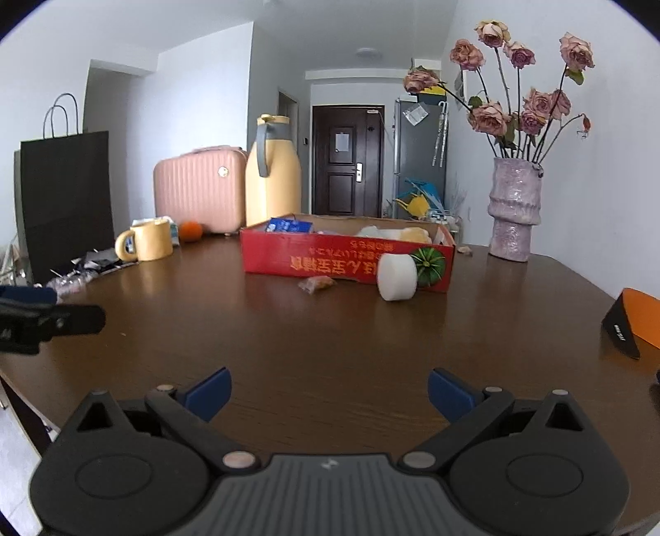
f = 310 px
**Estimate the camera's range to the white round soft roll located at [397, 276]. Report lengths in cm. Digits only.**
35.4

**How far is the point at [335, 82] located from the white round soft roll located at [397, 276], in cm? Digits only.**
496.8

**Depth to the red cardboard box located at [330, 258], please. Report lengths in cm. Digits only.**
43.5

**Depth reading at the point at [148, 86], in cm? Digits only.**
251.8

